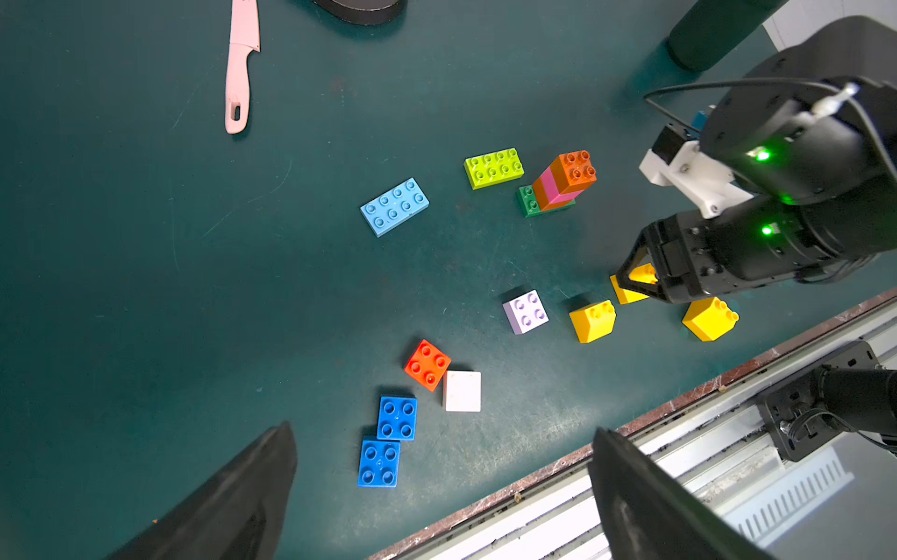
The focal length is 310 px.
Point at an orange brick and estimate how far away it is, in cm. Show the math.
Location: (571, 168)
Opposite edges: (554, 178), (591, 165)
Size in the image = √((591 - 554)² + (178 - 165)²) = 39 px
Real size ≈ 3.8 cm
Distance from the camera = focal length × real size / size in the image = 310 × 3.8 / 39 = 30.2 cm
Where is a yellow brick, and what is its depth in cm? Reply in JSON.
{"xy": [711, 319], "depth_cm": 33.9}
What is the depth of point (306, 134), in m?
0.325
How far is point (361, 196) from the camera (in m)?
0.321
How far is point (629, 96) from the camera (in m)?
0.424
